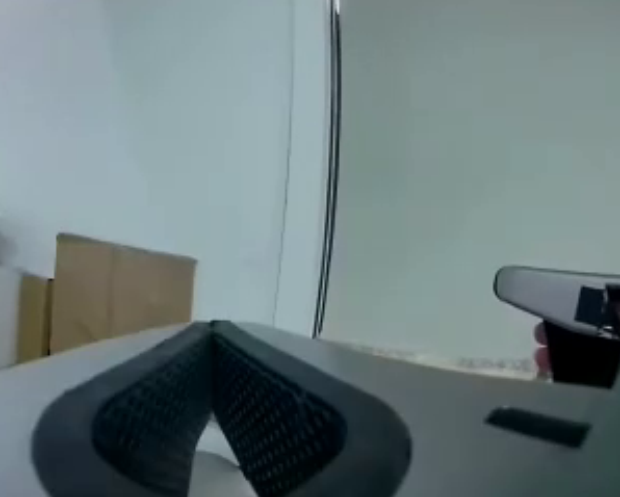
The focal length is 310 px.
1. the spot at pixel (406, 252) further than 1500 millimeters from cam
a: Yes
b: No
b
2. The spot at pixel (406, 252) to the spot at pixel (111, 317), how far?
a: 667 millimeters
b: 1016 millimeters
b
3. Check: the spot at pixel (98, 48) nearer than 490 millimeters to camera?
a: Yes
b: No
b
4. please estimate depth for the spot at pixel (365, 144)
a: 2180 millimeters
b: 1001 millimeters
b
